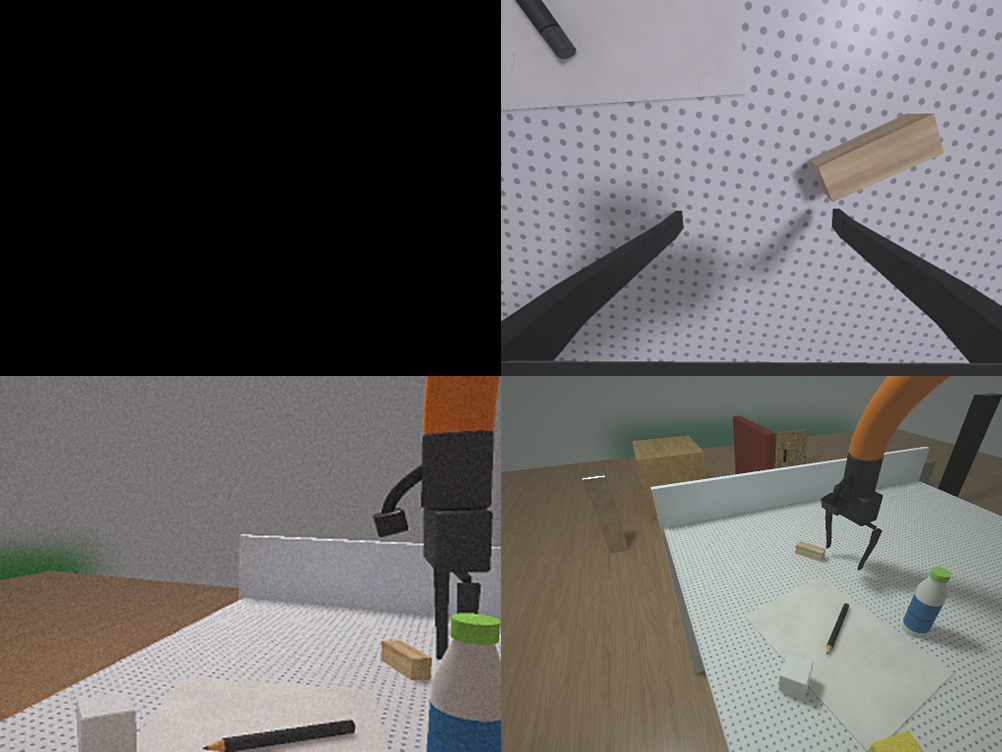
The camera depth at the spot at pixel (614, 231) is 20.0 cm.
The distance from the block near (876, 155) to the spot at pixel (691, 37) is 14.2 cm.
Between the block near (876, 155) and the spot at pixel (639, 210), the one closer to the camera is the block near (876, 155).
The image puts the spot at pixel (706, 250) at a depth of 20.7 cm.
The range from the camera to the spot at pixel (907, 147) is 15.6 cm.
